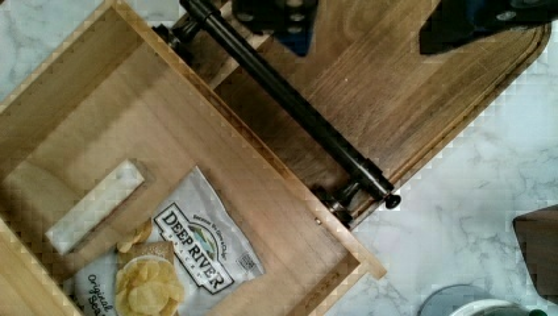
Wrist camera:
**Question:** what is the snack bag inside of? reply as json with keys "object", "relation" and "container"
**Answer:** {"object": "snack bag", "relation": "in", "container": "wooden drawer"}

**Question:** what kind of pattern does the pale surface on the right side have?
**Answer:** it has a white and grey marble pattern with veins running through it.

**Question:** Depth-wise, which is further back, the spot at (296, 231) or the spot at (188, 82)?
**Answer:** the spot at (296, 231)

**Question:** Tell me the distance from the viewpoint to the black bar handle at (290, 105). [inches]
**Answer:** 15.2 inches

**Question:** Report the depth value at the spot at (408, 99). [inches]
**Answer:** 17.5 inches

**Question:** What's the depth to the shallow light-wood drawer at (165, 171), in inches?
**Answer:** 17.6 inches

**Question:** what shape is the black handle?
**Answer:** a long, straight bar

